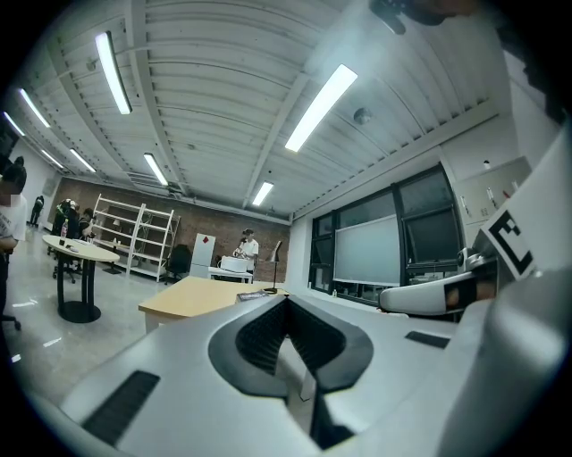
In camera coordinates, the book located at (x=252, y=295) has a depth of 0.8 metres.
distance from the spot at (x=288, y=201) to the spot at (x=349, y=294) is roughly 3.0 metres
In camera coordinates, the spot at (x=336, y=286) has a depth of 3.0 metres.
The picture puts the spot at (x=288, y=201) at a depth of 4.0 metres.
